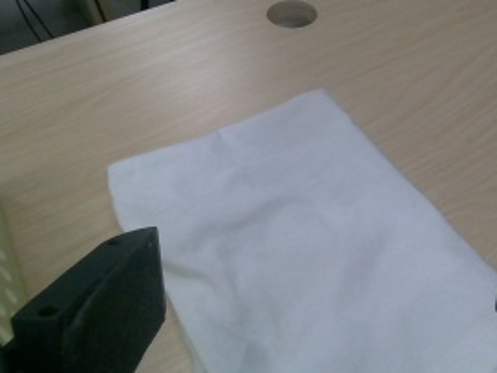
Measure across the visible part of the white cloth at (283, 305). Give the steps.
Actual span: about 16.5 cm
Opposite edges: (191, 348), (452, 228)
Span in the image = sqrt((452 - 191)^2 + (348 - 228)^2) = 287 px
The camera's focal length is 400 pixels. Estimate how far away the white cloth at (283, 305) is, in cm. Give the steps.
Depth = focal length * actual span / span in the image = 400 * 16.5 / 287 = 23.0 cm
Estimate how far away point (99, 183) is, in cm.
27.2
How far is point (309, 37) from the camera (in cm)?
36.6
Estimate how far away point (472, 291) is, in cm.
21.3
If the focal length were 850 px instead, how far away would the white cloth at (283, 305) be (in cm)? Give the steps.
Depth = focal length * actual span / span in the image = 850 * 16.5 / 287 = 48.9 cm
